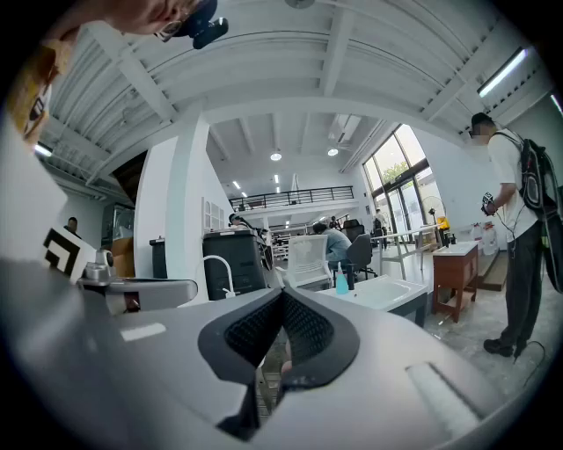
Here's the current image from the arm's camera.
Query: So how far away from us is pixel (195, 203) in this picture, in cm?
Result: 103.3 cm
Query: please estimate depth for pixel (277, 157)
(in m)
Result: 6.014 m
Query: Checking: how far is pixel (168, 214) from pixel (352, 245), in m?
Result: 1.829 m
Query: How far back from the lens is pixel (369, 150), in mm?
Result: 4770 mm
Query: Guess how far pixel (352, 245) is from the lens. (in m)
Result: 1.403 m
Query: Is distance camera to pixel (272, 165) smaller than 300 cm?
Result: no
